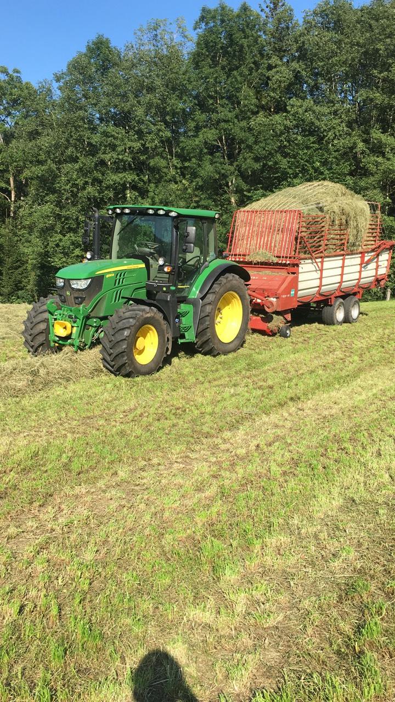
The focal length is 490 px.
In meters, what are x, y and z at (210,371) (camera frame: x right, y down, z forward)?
(0.19, 0.30, 7.06)

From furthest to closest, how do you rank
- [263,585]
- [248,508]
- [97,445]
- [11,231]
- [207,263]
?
[11,231] → [207,263] → [97,445] → [248,508] → [263,585]

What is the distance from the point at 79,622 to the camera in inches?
98.3

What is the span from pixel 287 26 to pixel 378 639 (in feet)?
100.0

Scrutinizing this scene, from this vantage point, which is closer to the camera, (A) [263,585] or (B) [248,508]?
(A) [263,585]

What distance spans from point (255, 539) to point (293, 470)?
108 cm

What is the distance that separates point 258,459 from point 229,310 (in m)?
4.20

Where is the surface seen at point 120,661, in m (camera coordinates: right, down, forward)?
(-0.37, 1.48, 2.32)

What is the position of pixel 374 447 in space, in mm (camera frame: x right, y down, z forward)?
(1660, 903, 4574)

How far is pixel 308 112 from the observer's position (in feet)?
75.8

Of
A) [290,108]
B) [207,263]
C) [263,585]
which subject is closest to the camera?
[263,585]

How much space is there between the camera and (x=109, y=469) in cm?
414

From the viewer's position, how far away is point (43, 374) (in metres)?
6.08

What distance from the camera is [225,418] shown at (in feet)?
17.5

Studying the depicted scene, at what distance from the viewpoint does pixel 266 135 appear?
22.8 m

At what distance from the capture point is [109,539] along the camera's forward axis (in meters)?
3.20

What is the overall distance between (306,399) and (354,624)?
359 centimetres

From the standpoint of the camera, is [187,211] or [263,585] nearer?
[263,585]

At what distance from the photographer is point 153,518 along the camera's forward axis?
345 centimetres

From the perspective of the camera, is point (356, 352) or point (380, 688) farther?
point (356, 352)

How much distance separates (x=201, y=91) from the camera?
78.9ft

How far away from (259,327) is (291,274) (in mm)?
1207

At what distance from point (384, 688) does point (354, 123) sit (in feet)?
88.2
